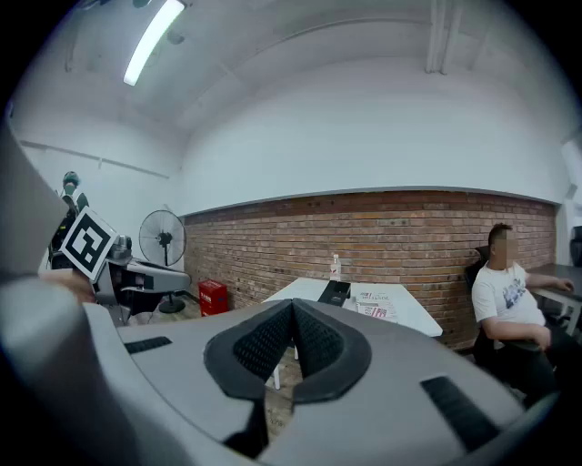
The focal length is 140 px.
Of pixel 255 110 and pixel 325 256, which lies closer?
pixel 325 256

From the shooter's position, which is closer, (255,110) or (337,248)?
(337,248)

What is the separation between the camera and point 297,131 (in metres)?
1.098

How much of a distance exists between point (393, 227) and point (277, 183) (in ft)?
3.231

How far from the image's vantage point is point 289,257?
1214 millimetres

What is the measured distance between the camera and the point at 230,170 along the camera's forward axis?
1434 mm

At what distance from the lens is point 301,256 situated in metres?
1.168

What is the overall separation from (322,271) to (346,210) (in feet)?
1.718

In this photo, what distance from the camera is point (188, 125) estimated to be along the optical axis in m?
2.037

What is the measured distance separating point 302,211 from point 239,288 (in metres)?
1.119

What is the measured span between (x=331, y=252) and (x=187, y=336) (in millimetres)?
1084

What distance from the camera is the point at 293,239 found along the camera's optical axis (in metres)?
1.210

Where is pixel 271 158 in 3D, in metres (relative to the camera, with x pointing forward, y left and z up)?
(1.196, 0.191, 0.690)

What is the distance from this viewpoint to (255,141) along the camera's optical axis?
130.8 centimetres

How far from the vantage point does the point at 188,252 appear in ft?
6.762

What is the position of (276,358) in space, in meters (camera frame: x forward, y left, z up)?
(0.078, 0.011, -0.091)

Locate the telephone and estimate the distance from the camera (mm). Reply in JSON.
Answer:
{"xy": [334, 292], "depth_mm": 646}

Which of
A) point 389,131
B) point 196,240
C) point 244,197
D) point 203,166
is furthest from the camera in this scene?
point 196,240
